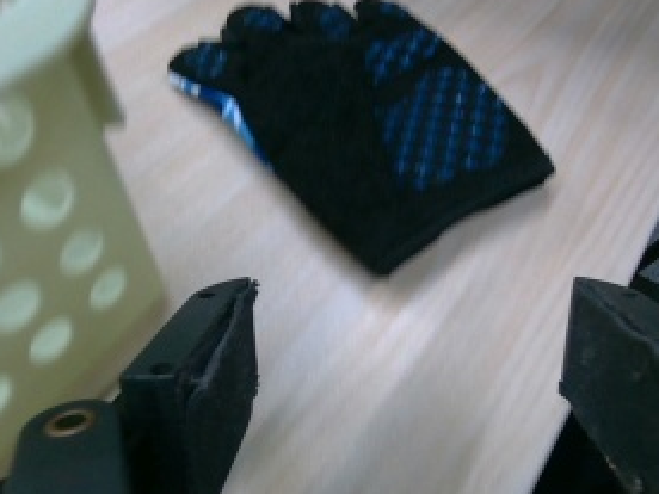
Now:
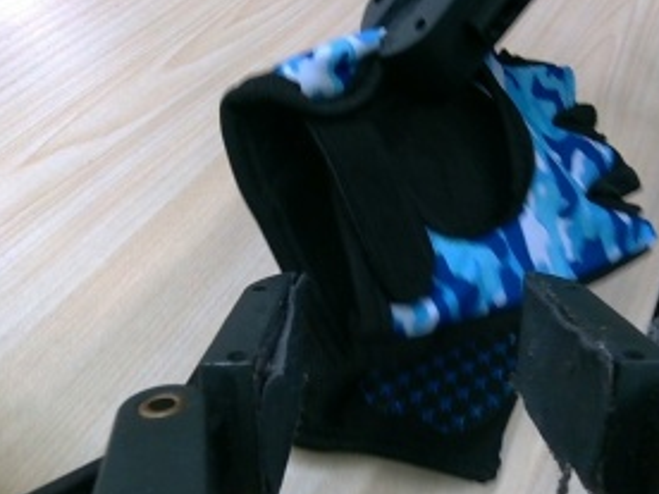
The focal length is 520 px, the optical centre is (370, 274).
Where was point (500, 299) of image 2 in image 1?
moved
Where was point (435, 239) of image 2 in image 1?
out of view
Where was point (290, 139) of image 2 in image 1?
moved
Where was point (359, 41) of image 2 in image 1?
moved
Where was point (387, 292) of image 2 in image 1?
moved
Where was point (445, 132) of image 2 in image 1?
moved
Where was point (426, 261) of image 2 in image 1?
moved
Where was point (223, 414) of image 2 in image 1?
on the gripper
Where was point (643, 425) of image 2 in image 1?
on the gripper
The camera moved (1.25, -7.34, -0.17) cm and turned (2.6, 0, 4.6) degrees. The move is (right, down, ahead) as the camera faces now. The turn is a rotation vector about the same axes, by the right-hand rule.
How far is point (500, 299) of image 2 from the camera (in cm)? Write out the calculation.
In image 1: it moved, so can't triangulate
Estimated depth ≈ 12.5 cm
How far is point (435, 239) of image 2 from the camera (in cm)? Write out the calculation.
In image 1: out of view, so can't triangulate
Estimated depth ≈ 12.1 cm
